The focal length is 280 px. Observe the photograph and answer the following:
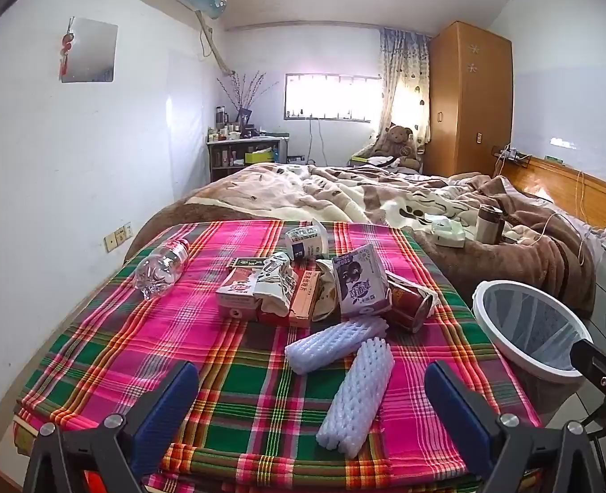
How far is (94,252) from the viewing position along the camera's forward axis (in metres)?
1.137

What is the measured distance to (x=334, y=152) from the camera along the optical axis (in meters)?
2.770

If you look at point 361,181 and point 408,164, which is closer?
point 361,181

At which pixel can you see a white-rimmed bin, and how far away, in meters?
(530, 327), 0.375 meters

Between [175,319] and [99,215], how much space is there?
128.2 centimetres

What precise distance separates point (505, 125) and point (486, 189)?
1.036 metres

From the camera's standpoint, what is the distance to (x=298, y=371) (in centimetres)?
23.4

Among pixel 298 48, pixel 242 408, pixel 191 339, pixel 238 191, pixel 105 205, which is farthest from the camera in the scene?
pixel 298 48

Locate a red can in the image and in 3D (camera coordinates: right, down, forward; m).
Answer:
(412,305), at (0.120, 0.062, 0.279)

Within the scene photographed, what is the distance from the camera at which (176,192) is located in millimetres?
1946

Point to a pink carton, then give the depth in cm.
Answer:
(238,294), 30.2 cm

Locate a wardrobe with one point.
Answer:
[467, 100]

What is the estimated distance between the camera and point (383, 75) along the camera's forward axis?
228.9cm

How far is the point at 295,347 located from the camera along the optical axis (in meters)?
0.239

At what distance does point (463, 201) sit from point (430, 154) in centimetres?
161.5

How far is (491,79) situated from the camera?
1.570m

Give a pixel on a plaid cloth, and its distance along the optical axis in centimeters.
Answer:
(236, 354), 26.2 centimeters

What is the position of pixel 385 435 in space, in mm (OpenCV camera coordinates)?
(65, 147, 172)

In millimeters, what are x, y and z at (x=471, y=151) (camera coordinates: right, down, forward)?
(1356, -830, 1853)

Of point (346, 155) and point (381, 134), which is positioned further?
point (346, 155)

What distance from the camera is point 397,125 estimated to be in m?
2.496

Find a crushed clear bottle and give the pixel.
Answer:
(162, 267)

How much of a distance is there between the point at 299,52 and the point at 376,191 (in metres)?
2.285
